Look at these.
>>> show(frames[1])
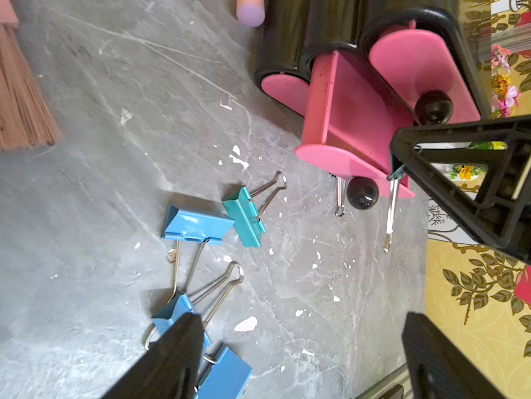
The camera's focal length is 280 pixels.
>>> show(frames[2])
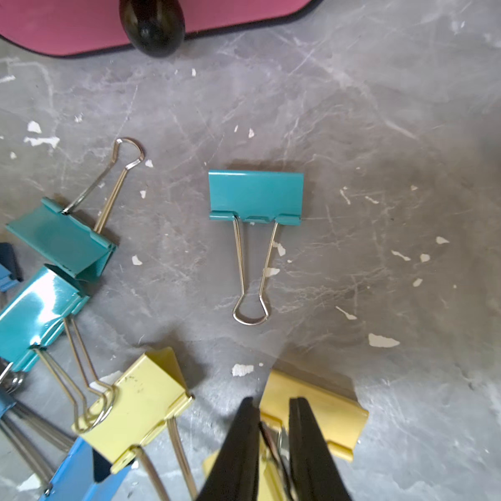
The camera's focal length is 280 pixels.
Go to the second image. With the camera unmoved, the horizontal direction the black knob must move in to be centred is right.
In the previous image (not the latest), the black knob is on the right.
